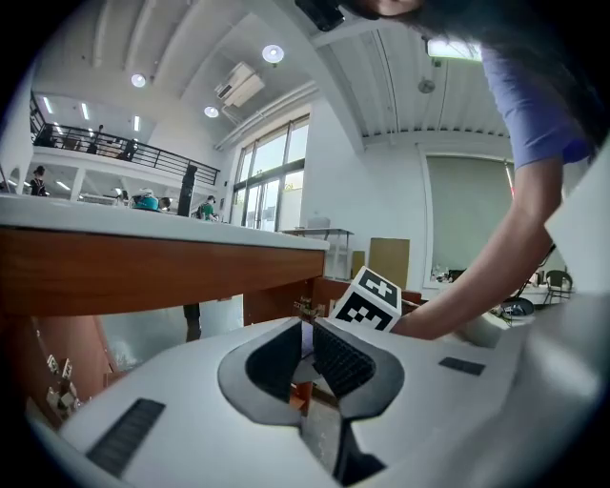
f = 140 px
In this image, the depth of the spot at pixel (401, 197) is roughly 80 in.
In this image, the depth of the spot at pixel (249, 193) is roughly 175 in.
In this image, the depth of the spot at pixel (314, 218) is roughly 95 in.
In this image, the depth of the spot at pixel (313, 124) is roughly 116 in.
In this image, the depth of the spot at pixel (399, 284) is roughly 78 in.
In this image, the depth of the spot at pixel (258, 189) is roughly 165 in.
